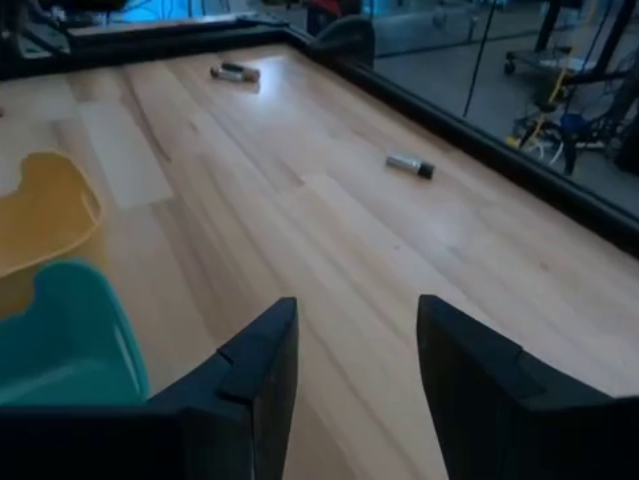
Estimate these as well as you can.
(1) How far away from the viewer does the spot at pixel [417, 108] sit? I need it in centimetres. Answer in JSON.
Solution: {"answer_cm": 44.1}
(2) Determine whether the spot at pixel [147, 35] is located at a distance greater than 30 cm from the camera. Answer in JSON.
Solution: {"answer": true}
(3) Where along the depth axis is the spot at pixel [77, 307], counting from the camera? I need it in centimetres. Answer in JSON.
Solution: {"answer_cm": 18.9}
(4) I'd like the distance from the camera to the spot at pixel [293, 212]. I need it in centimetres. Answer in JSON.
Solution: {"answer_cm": 31.8}
